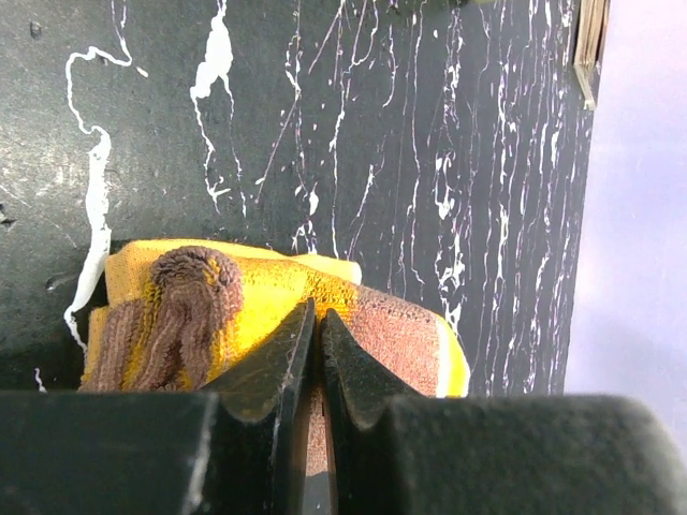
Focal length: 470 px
Operator: How much distance separates the camera from the surface at x=544, y=63, in inches? Roughly is fine.
Robot: around 19 inches
Operator: Find out if the surface at x=1, y=142 is farther than 2 inches from the camera
Robot: yes
Operator: How long would a straight line from the surface at x=544, y=63 to the surface at x=113, y=229 be, in inches? Roughly is fine.
Robot: around 19 inches
Operator: Hey, which is nearer the camera, the surface at x=240, y=454 or the surface at x=113, y=229?
Robot: the surface at x=240, y=454
